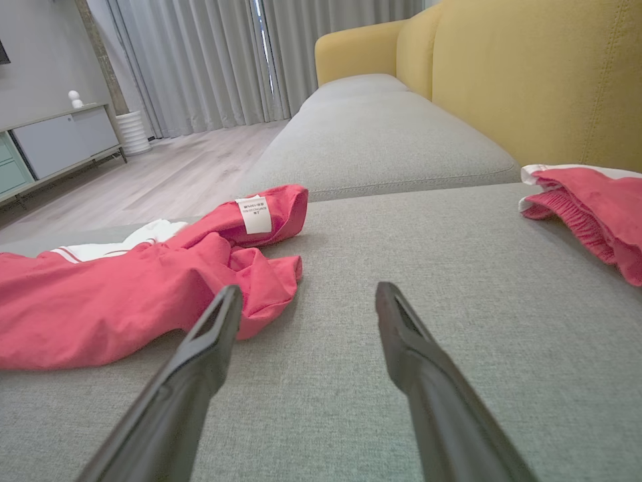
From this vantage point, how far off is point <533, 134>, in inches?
I'd say 24.5 inches.

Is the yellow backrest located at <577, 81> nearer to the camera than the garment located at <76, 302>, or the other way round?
The garment.

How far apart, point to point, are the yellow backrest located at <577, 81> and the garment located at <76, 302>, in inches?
27.0 inches or so.

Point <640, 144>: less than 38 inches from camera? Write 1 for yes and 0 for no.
1

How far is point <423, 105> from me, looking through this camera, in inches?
Close to 43.1 inches.

